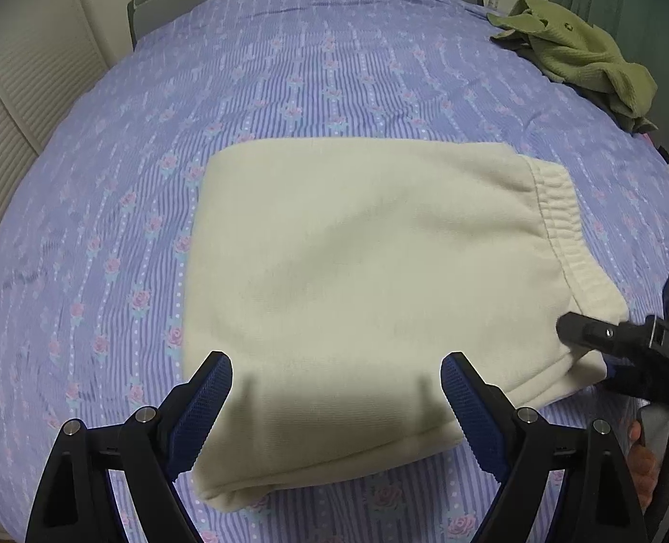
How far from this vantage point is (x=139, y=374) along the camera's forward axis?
19.6cm

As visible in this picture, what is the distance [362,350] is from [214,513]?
171 millimetres

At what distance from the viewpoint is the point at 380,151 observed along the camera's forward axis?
0.206 m

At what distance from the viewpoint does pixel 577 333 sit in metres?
0.138

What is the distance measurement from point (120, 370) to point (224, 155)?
0.683 ft

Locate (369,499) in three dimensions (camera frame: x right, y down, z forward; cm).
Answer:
(2.3, 15.1, 15.0)

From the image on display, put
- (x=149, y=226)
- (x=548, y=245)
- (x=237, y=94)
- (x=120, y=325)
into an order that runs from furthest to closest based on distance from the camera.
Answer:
(x=237, y=94) > (x=149, y=226) > (x=120, y=325) > (x=548, y=245)

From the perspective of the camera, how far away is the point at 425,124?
0.302 meters

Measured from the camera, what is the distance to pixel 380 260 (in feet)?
0.587

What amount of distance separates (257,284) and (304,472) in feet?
0.366

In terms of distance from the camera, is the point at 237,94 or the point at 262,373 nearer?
the point at 262,373

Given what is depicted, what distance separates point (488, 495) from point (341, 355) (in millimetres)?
157

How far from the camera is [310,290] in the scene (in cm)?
17.1

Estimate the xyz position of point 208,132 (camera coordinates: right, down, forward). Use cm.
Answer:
(-15.9, -17.6, 31.6)

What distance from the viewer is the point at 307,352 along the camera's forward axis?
153 millimetres

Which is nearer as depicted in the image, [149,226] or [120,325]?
[120,325]

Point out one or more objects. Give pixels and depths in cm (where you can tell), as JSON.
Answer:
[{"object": "ribbed elastic waistband", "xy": [559, 219], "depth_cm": 18.1}, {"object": "crumpled olive-green garment", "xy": [578, 57]}, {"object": "purple striped sheet", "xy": [321, 76], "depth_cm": 36.1}]

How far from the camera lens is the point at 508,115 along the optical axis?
0.321 meters
